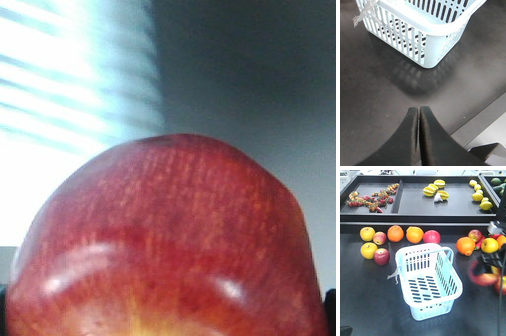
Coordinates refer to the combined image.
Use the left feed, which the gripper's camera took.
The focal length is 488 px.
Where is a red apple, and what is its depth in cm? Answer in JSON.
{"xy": [173, 236], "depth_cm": 9.6}
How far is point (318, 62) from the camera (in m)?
0.317
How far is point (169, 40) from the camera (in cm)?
32.9
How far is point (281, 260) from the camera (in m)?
0.102
